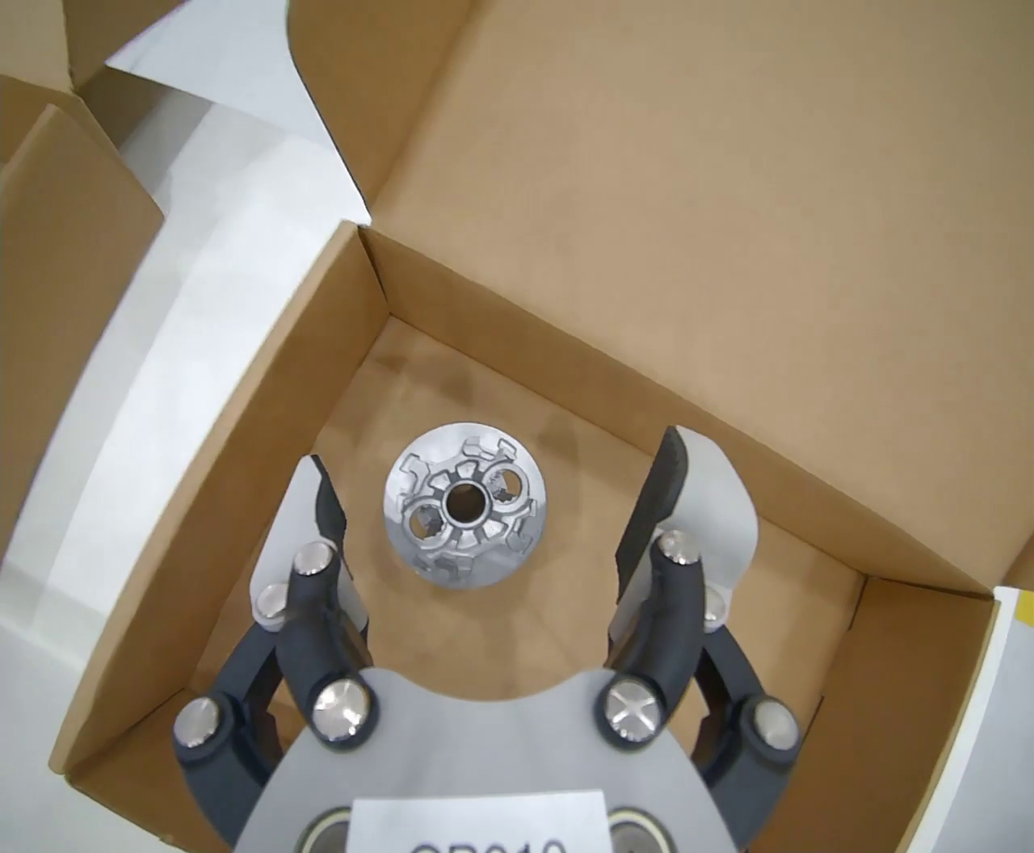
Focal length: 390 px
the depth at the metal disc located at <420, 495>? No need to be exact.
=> 13 cm
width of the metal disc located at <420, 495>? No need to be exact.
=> 6 cm
